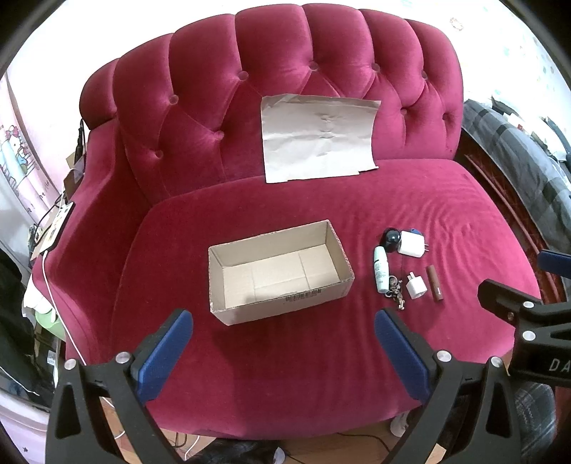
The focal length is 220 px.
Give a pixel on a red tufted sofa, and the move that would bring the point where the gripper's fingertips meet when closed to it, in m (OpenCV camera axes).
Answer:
[321,357], offset (0.056, 0.138, 0.174)

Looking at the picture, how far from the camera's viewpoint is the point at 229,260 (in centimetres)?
39.8

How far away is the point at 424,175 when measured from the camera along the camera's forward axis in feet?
1.74

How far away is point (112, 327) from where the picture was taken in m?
0.35

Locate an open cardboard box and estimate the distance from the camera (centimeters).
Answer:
[279,270], 40.1 centimeters

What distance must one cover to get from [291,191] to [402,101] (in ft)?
1.45

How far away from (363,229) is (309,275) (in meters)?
0.15

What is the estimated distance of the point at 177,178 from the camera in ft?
1.84

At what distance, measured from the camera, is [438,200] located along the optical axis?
1.531ft

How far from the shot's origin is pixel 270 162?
0.54 m

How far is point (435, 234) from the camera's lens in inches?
16.26

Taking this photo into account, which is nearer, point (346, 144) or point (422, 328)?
point (422, 328)

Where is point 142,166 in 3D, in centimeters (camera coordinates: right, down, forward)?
(-41.2, -22.6, 51.1)

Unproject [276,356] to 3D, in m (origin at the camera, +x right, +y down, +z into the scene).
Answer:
(-0.012, 0.173, 0.312)

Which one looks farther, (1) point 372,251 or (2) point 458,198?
(2) point 458,198

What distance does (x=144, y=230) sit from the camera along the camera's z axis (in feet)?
1.68

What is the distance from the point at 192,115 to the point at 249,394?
615 millimetres

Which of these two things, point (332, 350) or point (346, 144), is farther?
point (346, 144)

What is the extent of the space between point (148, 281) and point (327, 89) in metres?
0.63
